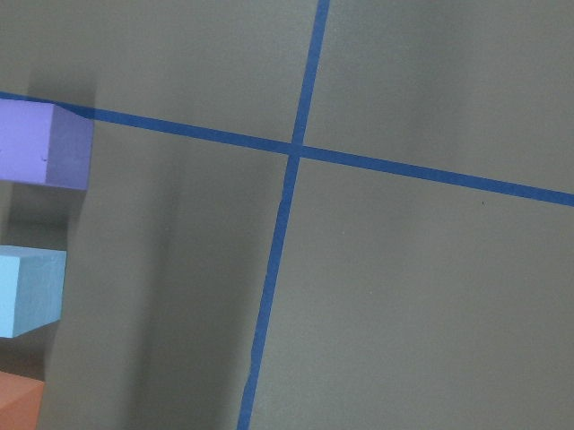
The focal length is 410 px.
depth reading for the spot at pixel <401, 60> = 0.365 m
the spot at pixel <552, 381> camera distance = 0.354 m
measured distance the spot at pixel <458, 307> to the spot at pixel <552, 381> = 0.101 m
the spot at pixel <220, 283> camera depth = 0.364 m
